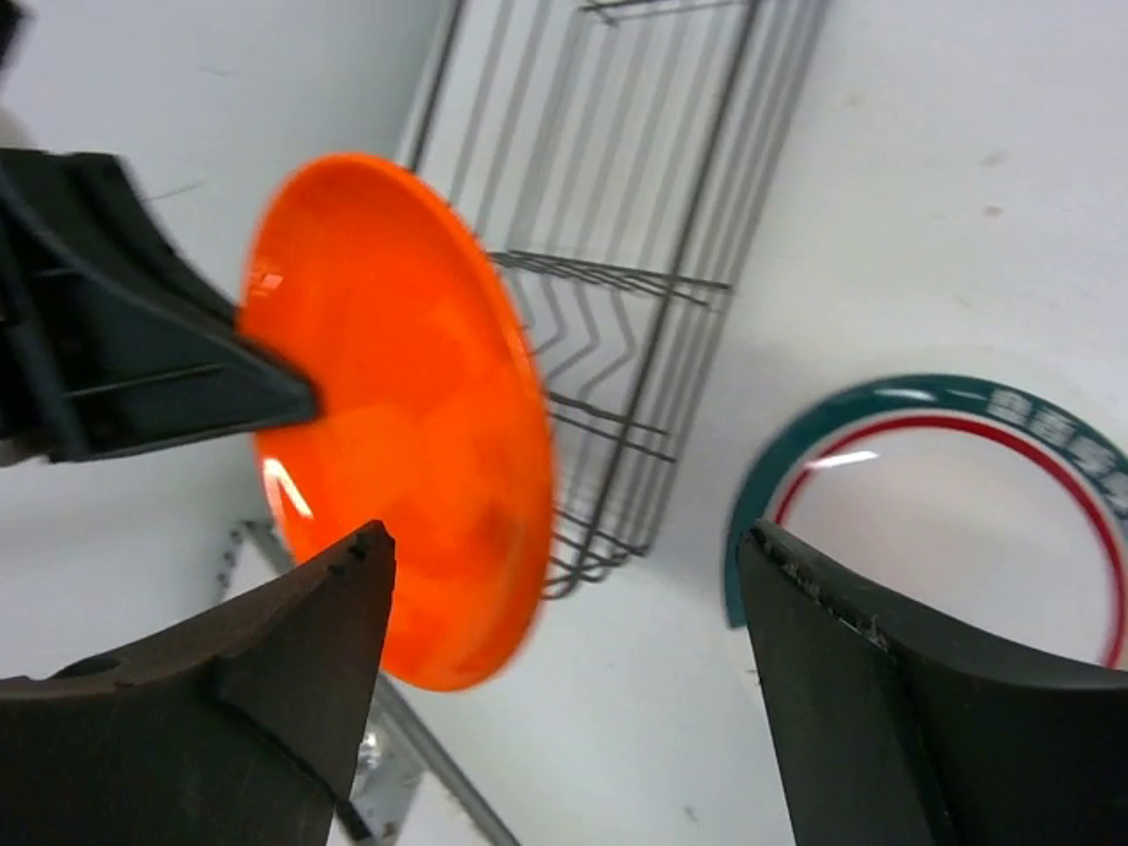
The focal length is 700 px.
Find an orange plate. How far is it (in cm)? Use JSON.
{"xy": [374, 289], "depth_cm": 19.5}
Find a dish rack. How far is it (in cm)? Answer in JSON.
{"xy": [601, 136], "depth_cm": 49.3}
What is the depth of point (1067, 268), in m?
0.306
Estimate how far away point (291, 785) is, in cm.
9.5
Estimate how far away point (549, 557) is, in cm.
14.5
